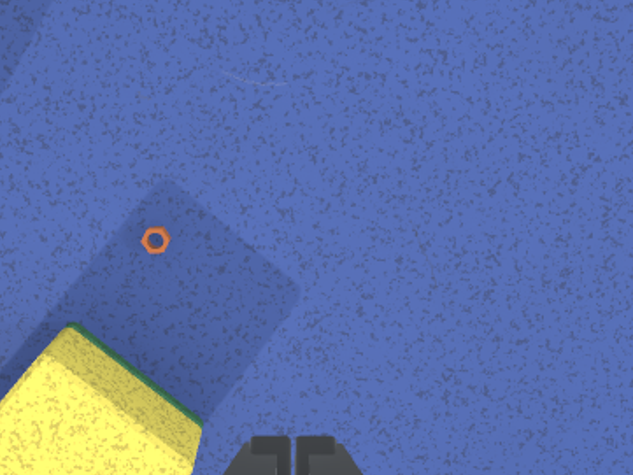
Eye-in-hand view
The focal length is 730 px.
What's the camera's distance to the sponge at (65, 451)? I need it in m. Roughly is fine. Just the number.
0.26

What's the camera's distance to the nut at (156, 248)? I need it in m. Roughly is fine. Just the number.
0.28

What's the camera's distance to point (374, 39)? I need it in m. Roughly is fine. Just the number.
0.27

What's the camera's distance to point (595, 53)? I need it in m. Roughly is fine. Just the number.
0.28

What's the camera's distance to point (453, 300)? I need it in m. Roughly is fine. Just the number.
0.29

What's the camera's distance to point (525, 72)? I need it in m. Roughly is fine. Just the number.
0.28

